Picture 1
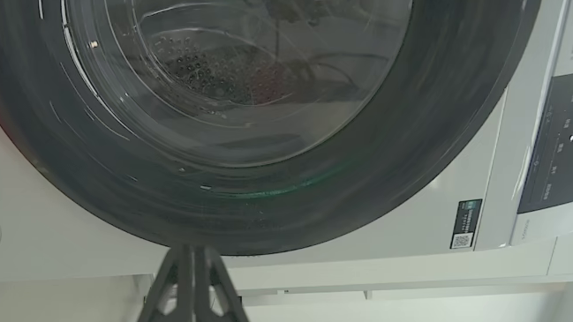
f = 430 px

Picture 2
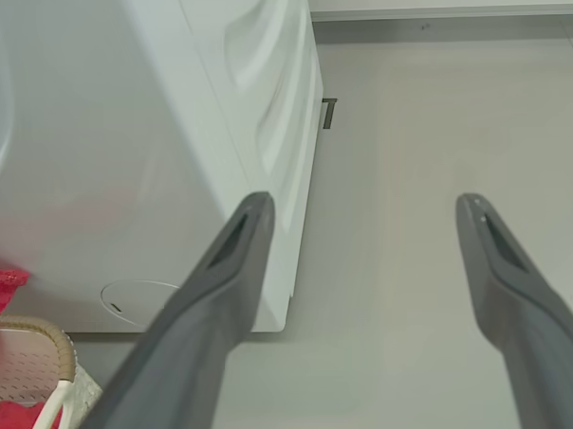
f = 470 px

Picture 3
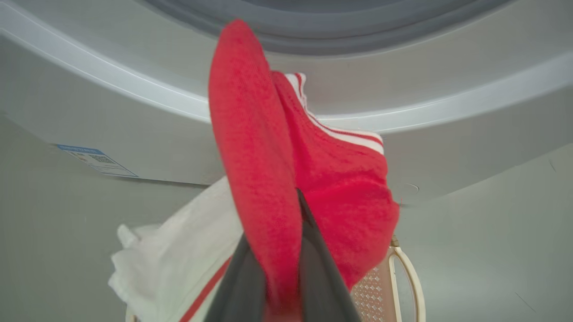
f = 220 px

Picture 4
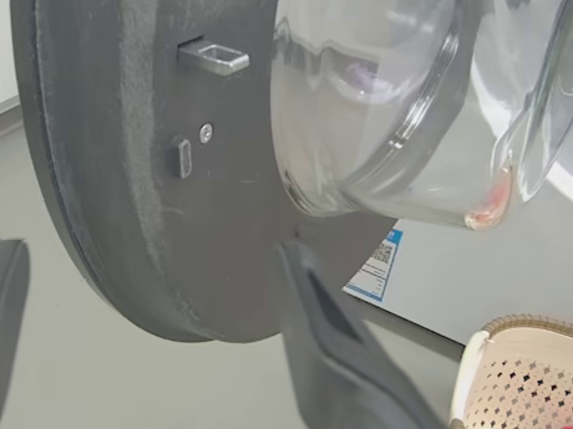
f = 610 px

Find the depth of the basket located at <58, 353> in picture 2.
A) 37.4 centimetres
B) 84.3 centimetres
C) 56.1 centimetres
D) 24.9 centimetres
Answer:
A
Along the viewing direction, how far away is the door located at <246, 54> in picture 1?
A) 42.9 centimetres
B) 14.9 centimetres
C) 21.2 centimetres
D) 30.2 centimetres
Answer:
A
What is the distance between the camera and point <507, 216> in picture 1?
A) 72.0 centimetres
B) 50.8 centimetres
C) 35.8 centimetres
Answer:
B
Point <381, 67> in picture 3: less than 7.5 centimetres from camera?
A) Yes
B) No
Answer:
B
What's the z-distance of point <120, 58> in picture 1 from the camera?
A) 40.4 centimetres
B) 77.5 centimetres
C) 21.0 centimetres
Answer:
A
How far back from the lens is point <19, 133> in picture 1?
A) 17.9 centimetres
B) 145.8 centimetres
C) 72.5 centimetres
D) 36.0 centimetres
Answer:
D
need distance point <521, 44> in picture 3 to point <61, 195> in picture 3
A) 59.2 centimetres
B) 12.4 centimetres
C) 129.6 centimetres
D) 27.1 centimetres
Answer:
A
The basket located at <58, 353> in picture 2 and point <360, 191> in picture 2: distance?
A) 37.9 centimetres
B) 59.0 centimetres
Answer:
A
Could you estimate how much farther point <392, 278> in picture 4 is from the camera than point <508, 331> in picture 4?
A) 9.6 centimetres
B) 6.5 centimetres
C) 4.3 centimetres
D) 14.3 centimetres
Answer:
D
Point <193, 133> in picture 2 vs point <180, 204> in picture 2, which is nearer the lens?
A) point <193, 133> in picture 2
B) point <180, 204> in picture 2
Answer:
A
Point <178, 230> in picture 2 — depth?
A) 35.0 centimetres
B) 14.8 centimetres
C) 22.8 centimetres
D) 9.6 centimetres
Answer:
A
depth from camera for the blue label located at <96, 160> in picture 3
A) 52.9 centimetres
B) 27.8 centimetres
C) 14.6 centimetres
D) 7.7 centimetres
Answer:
B
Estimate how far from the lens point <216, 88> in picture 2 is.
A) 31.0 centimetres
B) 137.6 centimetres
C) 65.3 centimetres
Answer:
A
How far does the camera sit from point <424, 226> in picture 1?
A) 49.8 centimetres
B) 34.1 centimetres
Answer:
A
